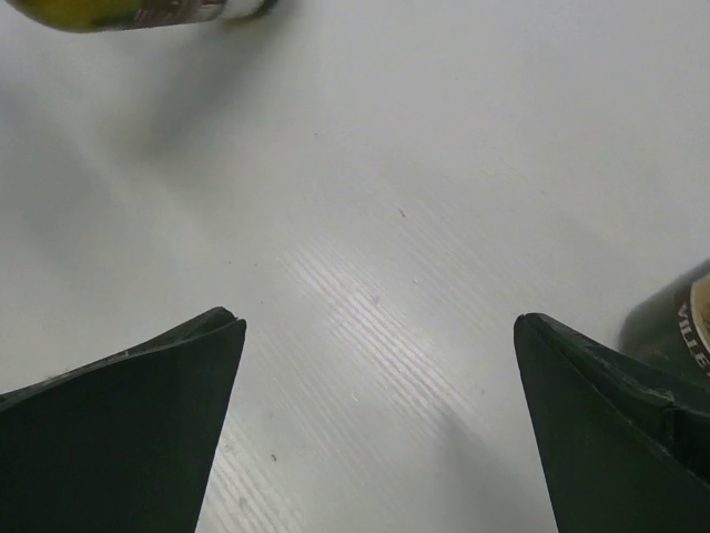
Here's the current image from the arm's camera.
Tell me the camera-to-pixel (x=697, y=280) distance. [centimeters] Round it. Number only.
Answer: 20
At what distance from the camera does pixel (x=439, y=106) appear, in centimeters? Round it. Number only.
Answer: 35
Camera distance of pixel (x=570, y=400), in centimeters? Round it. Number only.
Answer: 11
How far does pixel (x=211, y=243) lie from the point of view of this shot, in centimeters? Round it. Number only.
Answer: 33
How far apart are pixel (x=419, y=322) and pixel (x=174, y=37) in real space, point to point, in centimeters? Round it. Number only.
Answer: 31
